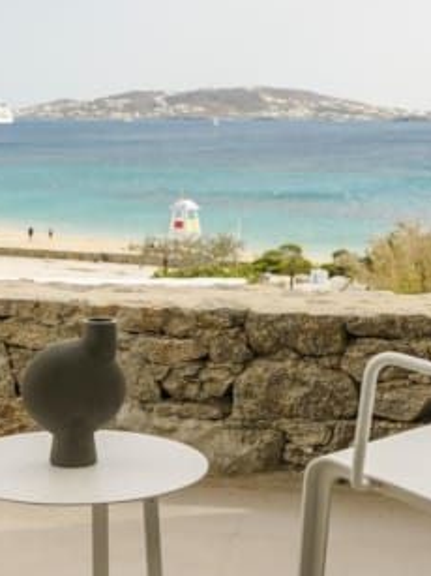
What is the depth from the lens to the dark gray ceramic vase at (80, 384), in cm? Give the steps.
Opposite edges: (88, 319), (88, 466)
Actual size parallel to the image plane: about 27.6 cm
Apparent size = 466 - 319 = 147 px
Focal length: about 1110 px
Distance from the camera = focal length * actual size / apparent size = 1110 * 27.6 / 147 = 208.4 cm
